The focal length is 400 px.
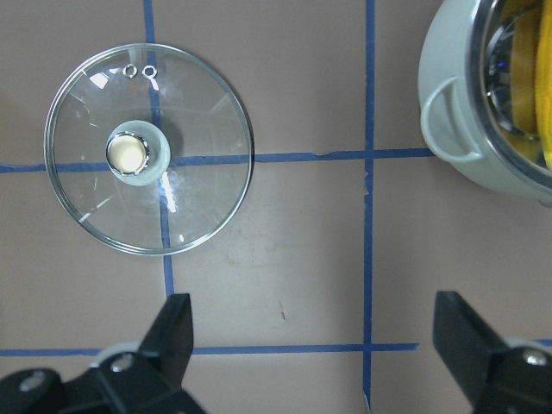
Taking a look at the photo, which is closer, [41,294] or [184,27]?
[184,27]

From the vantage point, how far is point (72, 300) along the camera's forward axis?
1.635ft

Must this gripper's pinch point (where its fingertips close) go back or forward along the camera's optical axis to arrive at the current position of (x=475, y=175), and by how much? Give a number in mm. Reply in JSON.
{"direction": "forward", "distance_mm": 239}

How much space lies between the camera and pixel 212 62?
1.463 feet

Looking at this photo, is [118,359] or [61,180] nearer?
[118,359]

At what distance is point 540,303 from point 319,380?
28.4 cm

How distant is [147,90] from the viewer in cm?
45.3

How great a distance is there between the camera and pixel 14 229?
485 mm

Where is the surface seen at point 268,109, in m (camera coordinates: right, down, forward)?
(-0.016, -0.107, 0.453)

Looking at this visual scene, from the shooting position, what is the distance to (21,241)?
48.7 cm

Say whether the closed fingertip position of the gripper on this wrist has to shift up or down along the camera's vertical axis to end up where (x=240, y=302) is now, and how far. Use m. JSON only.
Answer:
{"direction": "down", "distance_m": 0.080}

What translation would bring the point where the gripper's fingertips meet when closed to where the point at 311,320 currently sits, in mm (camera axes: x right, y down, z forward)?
(24, 102, 336)

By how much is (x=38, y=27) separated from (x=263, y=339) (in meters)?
0.443

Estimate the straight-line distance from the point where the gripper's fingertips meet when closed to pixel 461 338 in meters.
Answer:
0.057

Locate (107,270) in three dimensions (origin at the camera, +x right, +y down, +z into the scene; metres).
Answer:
(-0.214, 0.079, 0.491)

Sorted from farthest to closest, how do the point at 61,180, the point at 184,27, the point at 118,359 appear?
the point at 61,180
the point at 184,27
the point at 118,359

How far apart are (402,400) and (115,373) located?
0.502 meters

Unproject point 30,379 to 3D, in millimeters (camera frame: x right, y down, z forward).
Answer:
(-58, 40, 92)

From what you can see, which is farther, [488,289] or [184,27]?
[488,289]

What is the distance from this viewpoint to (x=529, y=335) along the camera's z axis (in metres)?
0.491

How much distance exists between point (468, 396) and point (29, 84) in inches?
20.37

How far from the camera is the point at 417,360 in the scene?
19.67 inches

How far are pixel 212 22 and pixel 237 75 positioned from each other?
6.1 centimetres

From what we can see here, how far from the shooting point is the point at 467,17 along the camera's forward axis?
1.051 ft

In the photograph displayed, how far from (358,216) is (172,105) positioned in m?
0.247

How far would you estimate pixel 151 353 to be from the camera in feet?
0.357

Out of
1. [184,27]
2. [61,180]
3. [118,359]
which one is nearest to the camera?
[118,359]
